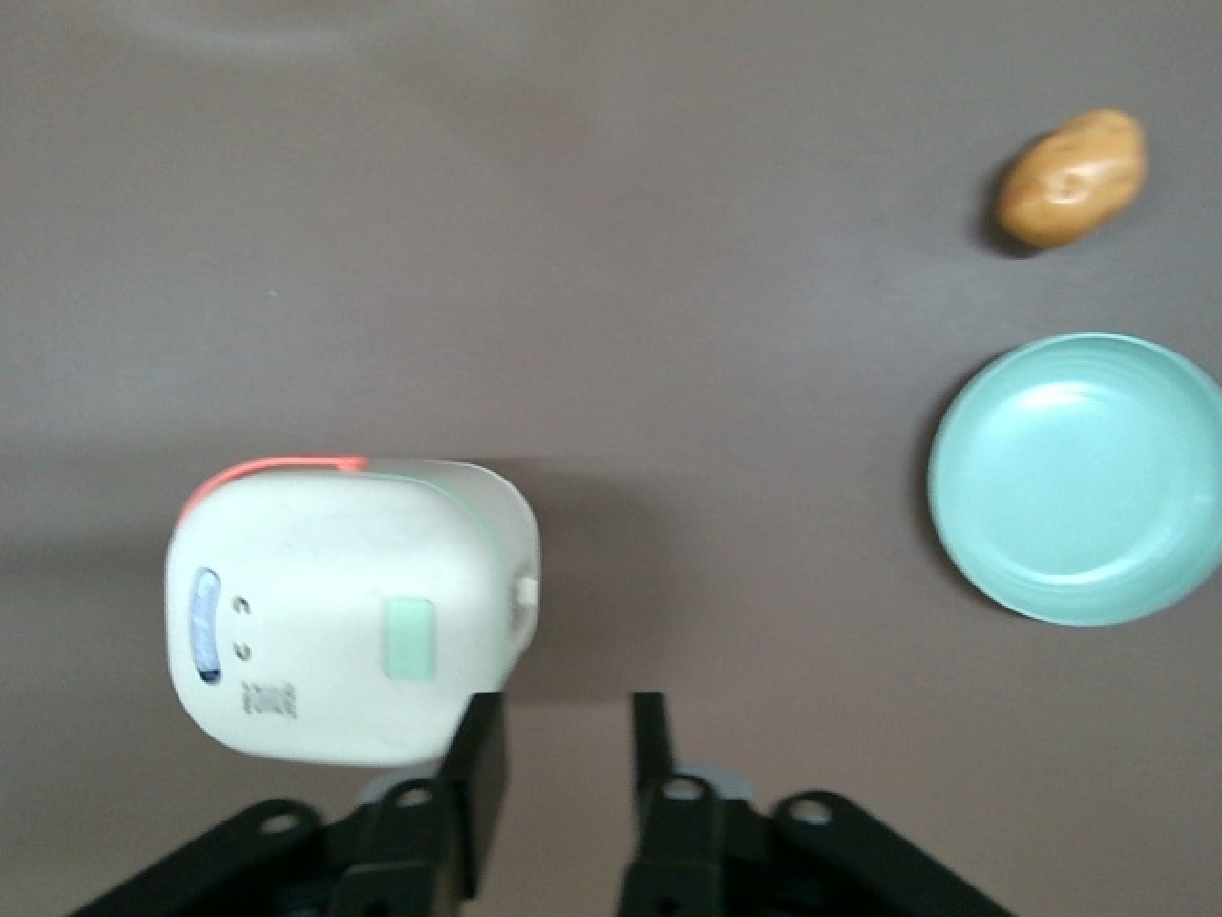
How much is the distance from the small bluish oval panel at pixel [203, 621] to the pale green square at pixel [411, 639] (mm)?
116 mm.

Please check if the pale green square's width goes beyond 56 mm.
No.

I'd like the distance from the camera to the small bluish oval panel. (Unit: mm)
393 mm.

What does the pale green square measure lengthwise (mm)?
44 mm.

